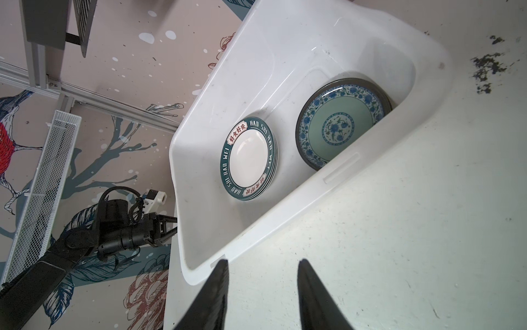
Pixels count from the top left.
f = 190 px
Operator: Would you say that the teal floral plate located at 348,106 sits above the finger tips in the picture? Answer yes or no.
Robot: yes
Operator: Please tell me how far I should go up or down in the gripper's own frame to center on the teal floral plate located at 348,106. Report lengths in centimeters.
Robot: 2.6 up
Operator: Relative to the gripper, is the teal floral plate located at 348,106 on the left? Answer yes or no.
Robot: no
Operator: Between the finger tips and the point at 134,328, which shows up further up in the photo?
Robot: the finger tips
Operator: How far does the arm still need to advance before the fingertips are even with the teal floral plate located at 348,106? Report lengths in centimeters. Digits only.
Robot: 25.3
